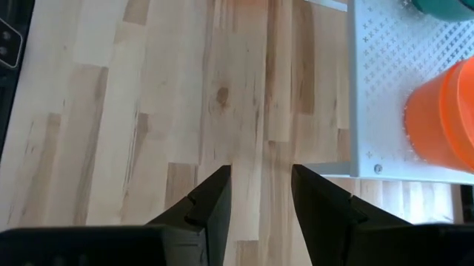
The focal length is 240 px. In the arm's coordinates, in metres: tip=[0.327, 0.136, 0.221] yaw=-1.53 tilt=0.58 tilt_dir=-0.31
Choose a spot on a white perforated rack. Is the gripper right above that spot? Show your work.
White perforated rack: at (407, 45)
Going straight down, the gripper lands at: (211, 177)
Offset right in the image ≈ 0.216 m
Offset up in the image ≈ 0.154 m
Image right, in the arm's axes = (cos(yaw), sin(yaw)) = (cos(-1.53), sin(-1.53)) = (0.041, -0.999)
Image up, in the arm's axes = (-sin(yaw), cos(yaw)) = (0.999, 0.041)
Move = offset right * image right + offset up * image up = 0.216 * (0.041, -0.999) + 0.154 * (0.999, 0.041) = (0.163, -0.209) m
Target = tip + move = (0.327, 0.136) + (0.163, -0.209) = (0.490, -0.073) m
Length of the move = sqrt(0.163^2 + (-0.209)^2) = 0.265 m
Lined up (within 0.02 m)? 0.265 >= 0.02, so no
